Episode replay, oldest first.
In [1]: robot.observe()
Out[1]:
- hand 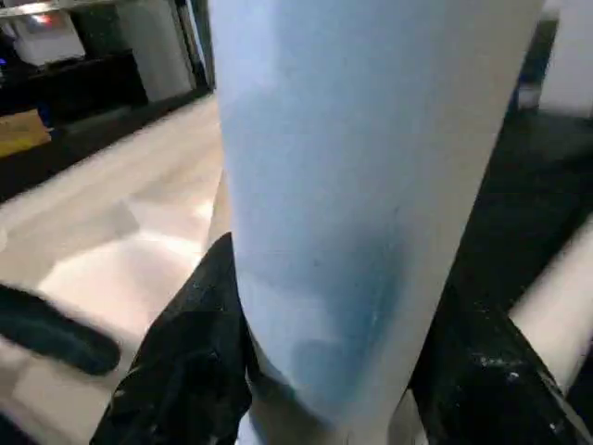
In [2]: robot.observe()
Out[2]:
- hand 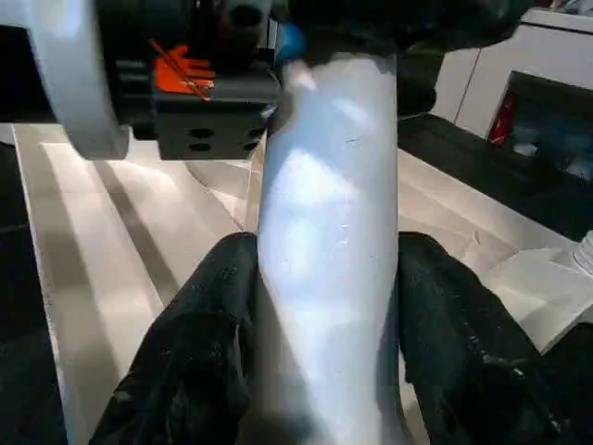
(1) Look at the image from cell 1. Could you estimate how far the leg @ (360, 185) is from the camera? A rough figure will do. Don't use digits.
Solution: Two inches.
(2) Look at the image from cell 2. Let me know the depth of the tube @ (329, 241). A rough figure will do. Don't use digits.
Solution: Three inches.
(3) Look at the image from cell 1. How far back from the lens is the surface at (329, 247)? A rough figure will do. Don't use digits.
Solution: Two inches.
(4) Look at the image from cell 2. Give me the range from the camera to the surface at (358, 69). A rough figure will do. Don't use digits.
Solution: Four inches.
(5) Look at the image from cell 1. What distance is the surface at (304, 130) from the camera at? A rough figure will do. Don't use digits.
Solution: Two inches.
